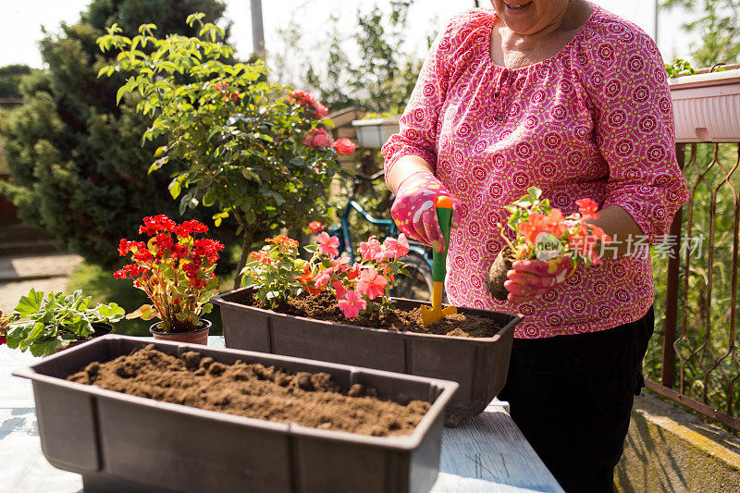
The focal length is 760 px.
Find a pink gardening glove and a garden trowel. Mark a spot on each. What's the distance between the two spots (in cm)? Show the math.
Pink gardening glove: at (422, 208), depth ≈ 122.8 cm
Garden trowel: at (439, 266), depth ≈ 124.6 cm
Gap in the image plane ≈ 9.9 cm
Depth gap = 124.6 − 122.8 = 1.8 cm
Distance = √(gap in the image plane² + depth gap²) = √(9.9² + 1.8²) = 10.1 cm
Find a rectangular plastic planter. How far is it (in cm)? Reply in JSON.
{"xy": [225, 439], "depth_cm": 88.8}
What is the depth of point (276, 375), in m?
1.04
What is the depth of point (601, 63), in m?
1.26
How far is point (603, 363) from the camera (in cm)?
136.9
